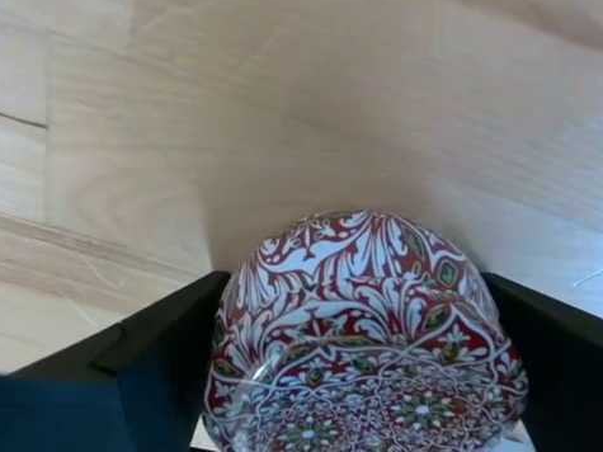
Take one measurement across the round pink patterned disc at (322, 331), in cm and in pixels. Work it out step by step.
Real size ≈ 5.4 cm
Endpoints: (215, 331), (502, 331)
Size in the image = 502 − 215 = 287 px
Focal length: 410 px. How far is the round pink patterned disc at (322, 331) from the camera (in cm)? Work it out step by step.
Distance from the camera = focal length × real size ÷ size in the image = 410 × 5.4 ÷ 287 = 7.7 cm
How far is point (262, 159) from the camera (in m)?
0.084
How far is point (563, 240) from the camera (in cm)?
9.6
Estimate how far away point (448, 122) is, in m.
0.080
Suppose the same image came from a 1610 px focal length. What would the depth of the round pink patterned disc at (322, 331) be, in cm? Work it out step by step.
Distance from the camera = focal length × real size ÷ size in the image = 1610 × 5.4 ÷ 287 = 30.3 cm
